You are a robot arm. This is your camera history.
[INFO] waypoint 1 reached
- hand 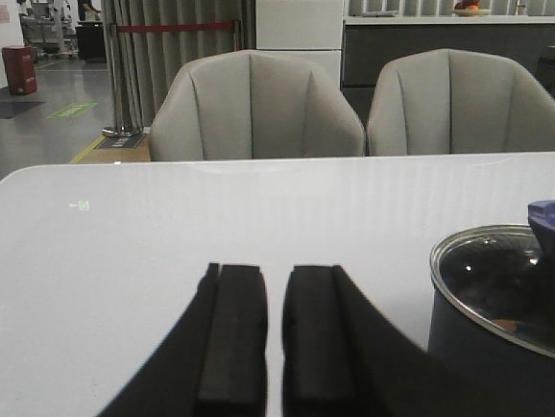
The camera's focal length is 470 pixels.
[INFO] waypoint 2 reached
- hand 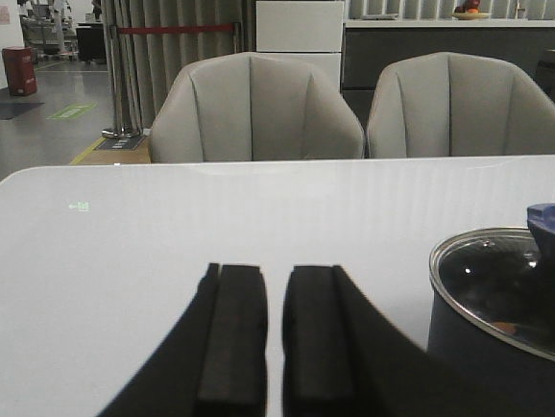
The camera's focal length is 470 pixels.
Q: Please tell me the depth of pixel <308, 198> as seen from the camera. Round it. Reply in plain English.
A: Pixel <308, 198> lies at roughly 71 centimeters from the camera.
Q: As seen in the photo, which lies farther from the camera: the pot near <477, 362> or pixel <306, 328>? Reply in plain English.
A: Of the pot near <477, 362> and pixel <306, 328>, the more distant from the viewpoint is the pot near <477, 362>.
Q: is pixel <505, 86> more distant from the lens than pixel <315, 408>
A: Yes
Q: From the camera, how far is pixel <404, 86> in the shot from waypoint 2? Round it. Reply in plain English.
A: The depth of pixel <404, 86> in the shot from waypoint 2 is 116 centimeters.
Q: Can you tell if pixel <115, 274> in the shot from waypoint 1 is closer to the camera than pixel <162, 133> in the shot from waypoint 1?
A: Yes
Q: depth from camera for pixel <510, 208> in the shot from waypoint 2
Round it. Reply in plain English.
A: Judging by eye, pixel <510, 208> in the shot from waypoint 2 is 68 centimeters from the camera.
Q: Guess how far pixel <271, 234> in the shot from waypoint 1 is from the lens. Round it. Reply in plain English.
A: Seen from the camera, pixel <271, 234> in the shot from waypoint 1 lies at a depth of 59 centimeters.
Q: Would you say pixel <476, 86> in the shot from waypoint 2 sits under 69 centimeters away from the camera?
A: No
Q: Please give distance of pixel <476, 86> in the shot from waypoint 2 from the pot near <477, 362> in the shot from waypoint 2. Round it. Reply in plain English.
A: The actual distance between pixel <476, 86> in the shot from waypoint 2 and the pot near <477, 362> in the shot from waypoint 2 is close to 103 centimeters.
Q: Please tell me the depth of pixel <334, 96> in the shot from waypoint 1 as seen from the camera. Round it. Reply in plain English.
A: The z-distance from the camera to pixel <334, 96> in the shot from waypoint 1 is 110 centimeters.
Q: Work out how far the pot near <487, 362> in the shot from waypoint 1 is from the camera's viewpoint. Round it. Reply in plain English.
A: The pot near <487, 362> in the shot from waypoint 1 has a depth from the camera of 29 centimeters.
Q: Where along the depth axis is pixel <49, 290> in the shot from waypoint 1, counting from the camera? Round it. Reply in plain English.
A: In camera coordinates, pixel <49, 290> in the shot from waypoint 1 has a depth of 48 centimeters.
